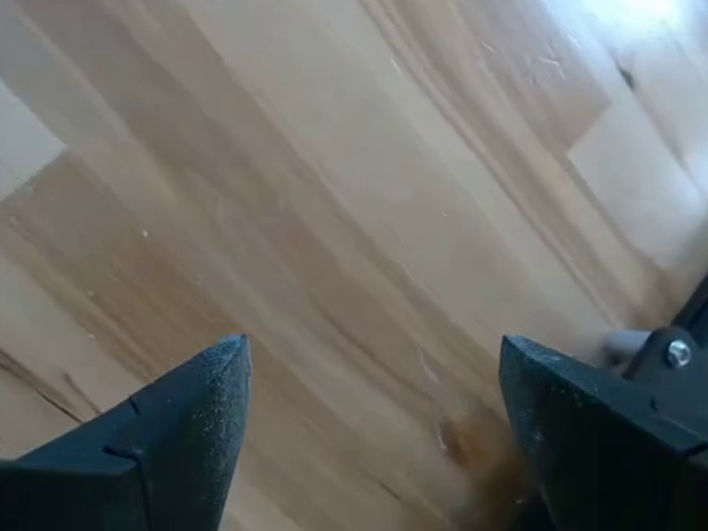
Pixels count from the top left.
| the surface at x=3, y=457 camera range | 5.1 inches |
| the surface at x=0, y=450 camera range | 5.1 inches |
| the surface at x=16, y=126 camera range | 5.1 inches |
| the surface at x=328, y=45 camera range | 6.4 inches |
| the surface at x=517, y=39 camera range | 7.4 inches |
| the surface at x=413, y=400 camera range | 6.8 inches |
